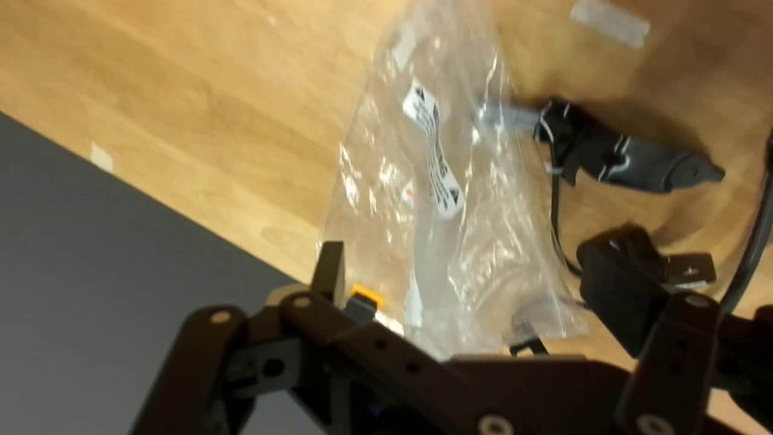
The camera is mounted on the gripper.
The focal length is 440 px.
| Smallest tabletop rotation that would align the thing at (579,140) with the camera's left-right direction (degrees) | 16° |
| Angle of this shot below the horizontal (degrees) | 53° |
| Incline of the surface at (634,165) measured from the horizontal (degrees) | 10° |
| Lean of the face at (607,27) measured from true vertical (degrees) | 90° |
